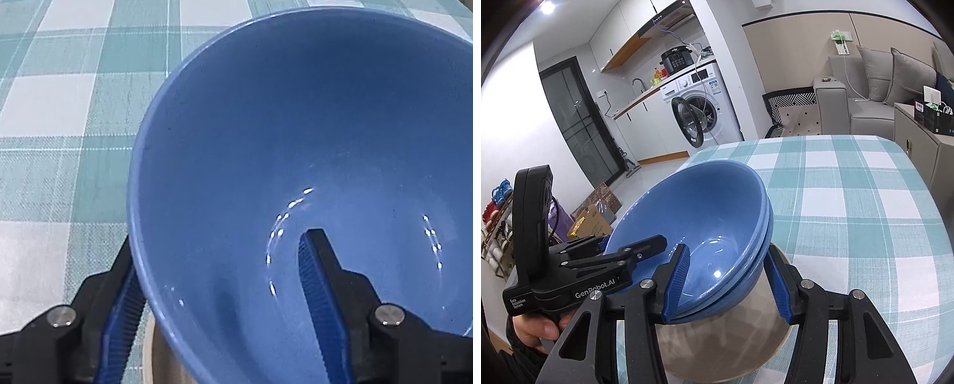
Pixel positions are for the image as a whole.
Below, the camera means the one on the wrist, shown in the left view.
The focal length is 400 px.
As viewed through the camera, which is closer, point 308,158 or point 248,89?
point 248,89

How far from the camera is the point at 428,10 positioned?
0.461 metres

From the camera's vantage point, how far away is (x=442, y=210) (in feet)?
0.562

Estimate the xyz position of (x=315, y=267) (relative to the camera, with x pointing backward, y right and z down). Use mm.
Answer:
(-105, 21, 21)

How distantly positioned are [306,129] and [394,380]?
12.6 cm

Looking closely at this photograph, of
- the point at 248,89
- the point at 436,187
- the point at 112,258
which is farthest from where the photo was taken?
the point at 112,258

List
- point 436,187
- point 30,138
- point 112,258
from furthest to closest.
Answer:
point 30,138 > point 112,258 > point 436,187

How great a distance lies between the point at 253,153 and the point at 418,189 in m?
0.085

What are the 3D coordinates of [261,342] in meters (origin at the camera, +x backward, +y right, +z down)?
(-0.134, 0.009, 0.054)

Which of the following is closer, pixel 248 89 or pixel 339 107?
pixel 248 89

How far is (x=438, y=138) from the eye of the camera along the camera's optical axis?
0.168 m

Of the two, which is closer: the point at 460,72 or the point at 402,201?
the point at 460,72

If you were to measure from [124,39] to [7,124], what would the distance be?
0.463ft

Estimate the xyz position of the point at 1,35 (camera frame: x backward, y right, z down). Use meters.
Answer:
(-0.336, -0.247, -0.156)

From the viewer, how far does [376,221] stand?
0.182 metres

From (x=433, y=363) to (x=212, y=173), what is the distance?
0.096 metres

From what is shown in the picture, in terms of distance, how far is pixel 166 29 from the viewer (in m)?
0.360

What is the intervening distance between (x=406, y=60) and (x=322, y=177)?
67 millimetres

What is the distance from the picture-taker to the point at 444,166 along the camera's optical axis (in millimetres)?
169

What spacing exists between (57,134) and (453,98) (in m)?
0.257

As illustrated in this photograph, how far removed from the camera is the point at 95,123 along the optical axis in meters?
0.280

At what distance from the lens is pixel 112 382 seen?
0.074m

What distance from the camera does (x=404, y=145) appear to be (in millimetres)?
177
